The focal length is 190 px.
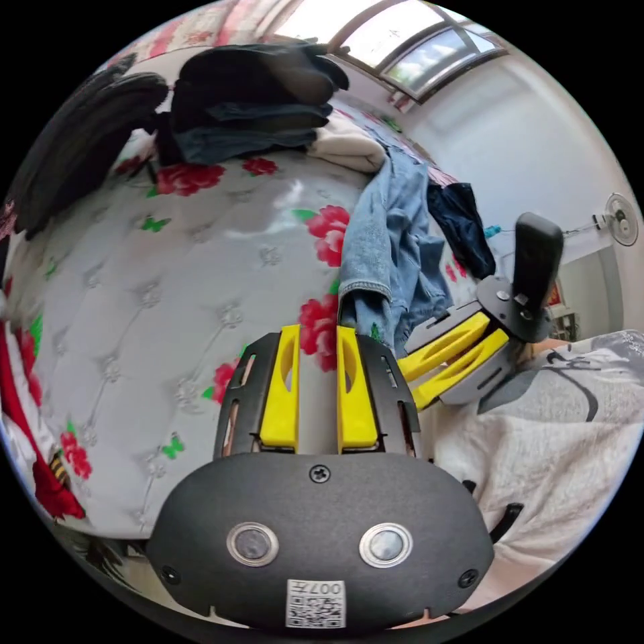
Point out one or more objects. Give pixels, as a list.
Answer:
- jeans (392, 241)
- bed (168, 282)

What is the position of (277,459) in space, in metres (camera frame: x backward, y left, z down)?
(-0.049, 0.015, 0.041)

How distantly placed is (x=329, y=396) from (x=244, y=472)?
8.29 inches

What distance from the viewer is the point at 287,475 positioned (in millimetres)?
45

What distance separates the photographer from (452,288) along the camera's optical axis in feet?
1.844

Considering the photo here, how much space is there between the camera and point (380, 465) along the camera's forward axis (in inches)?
1.90

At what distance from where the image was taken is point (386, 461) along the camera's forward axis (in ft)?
0.162

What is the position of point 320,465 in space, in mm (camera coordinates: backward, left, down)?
(-49, 1, 43)

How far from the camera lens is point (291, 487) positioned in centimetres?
4.2

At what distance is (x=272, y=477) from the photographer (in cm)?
4.4

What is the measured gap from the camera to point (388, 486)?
43 mm

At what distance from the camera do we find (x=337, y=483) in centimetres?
4.4
